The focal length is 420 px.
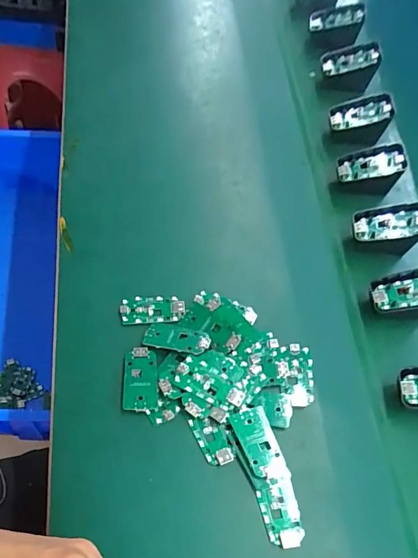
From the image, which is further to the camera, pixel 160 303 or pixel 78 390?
pixel 160 303

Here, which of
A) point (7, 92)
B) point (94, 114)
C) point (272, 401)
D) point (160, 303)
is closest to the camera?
point (272, 401)

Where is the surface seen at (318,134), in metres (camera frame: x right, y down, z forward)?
(0.130, -0.161, 0.658)

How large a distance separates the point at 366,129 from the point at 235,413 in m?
0.421

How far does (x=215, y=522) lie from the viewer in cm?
30.7

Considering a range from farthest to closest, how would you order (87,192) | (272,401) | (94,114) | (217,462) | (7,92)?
(7,92)
(94,114)
(87,192)
(272,401)
(217,462)

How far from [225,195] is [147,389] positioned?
0.256 meters

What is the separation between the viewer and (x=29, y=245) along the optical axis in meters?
1.010

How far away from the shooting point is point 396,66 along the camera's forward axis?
3.453ft

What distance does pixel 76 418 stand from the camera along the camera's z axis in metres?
0.350

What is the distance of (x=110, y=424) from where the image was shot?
13.82 inches

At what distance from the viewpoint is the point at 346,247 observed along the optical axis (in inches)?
21.49

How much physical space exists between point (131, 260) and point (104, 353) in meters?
0.110

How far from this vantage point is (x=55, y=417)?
34.9 cm

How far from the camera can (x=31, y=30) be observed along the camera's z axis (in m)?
1.095

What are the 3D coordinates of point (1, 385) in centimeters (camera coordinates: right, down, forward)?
(-40.0, 20.5, 72.2)

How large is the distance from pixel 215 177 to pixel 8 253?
691 mm

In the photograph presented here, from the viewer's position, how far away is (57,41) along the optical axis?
3.715ft

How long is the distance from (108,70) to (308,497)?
58.7cm

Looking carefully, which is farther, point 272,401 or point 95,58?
point 95,58

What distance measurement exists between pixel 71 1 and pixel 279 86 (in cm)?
31.6

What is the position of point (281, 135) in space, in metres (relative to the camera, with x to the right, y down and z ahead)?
(0.079, -0.155, 0.626)

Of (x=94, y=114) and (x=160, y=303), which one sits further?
(x=94, y=114)
